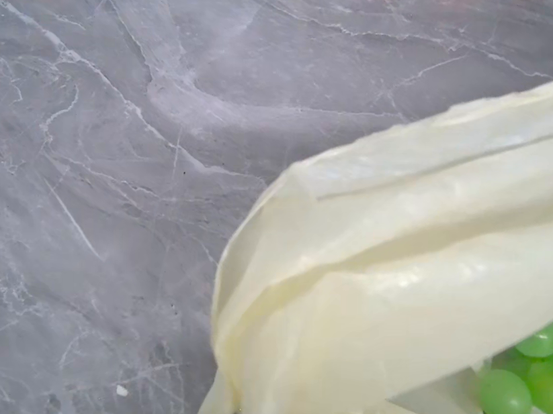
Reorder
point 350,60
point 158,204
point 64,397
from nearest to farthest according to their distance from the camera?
point 64,397 < point 158,204 < point 350,60

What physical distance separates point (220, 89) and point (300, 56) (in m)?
0.07

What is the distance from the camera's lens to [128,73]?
313mm

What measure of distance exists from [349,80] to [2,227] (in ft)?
0.77

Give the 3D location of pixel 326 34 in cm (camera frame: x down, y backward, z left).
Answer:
(-12.2, -33.8, -3.7)

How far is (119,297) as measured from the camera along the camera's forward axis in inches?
8.98

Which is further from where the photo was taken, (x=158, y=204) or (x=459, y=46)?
(x=459, y=46)

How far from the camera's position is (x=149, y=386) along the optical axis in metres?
0.21

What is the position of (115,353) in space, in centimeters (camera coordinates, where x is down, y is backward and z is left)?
(6.5, -21.4, 7.7)

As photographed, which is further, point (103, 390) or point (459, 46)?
point (459, 46)

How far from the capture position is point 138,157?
27.4 cm

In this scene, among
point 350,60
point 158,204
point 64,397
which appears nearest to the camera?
point 64,397

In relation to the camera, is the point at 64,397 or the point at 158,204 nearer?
the point at 64,397

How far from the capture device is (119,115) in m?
0.29

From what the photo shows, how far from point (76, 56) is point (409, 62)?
0.794 feet

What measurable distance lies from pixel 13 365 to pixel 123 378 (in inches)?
2.12

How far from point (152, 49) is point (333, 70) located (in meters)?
0.13

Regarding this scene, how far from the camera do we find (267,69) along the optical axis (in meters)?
0.32

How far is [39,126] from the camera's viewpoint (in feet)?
0.94

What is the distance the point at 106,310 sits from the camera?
22.5cm

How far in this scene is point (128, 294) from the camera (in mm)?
229

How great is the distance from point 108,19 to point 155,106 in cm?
10.4

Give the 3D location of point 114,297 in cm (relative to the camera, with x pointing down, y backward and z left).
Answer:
(4.3, -22.8, 8.3)
